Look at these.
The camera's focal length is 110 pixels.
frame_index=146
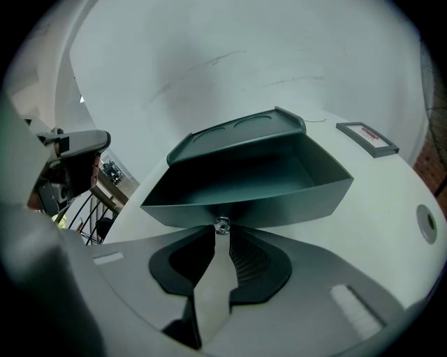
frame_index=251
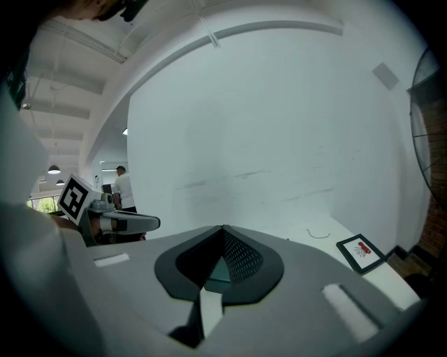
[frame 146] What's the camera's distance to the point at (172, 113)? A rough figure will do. 0.43 metres
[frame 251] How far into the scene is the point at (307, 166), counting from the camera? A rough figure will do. 0.40 metres
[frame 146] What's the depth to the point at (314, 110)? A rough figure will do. 0.32 metres
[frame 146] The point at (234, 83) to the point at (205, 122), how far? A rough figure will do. 0.20 metres
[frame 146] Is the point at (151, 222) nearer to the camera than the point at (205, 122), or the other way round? the point at (151, 222)
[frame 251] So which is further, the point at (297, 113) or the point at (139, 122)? the point at (139, 122)
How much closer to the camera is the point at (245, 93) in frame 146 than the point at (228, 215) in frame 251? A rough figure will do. 0.18 metres
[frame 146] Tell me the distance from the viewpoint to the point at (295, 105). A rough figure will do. 0.33 metres
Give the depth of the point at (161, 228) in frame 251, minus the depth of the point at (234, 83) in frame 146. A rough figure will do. 0.37 metres
